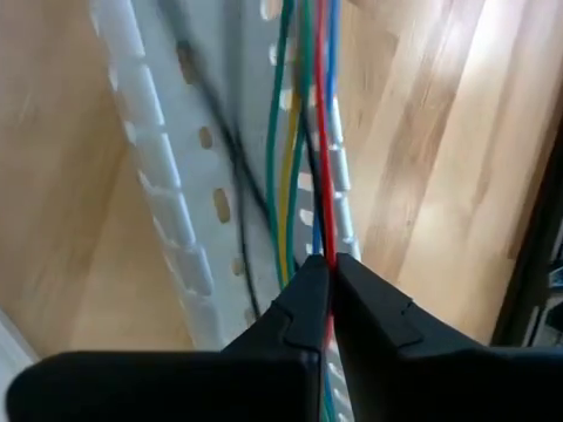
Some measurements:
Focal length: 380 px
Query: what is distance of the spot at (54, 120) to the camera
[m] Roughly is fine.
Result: Maybe 0.11 meters.
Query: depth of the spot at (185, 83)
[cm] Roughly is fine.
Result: It's 12 centimeters away.
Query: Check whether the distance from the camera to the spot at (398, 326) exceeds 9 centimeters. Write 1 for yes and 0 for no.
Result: 0
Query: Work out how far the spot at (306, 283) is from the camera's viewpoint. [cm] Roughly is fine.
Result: 8 centimeters, roughly.
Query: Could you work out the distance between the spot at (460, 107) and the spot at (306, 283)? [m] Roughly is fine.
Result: Roughly 0.15 meters.
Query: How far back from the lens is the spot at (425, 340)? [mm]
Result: It's roughly 60 millimeters from the lens.
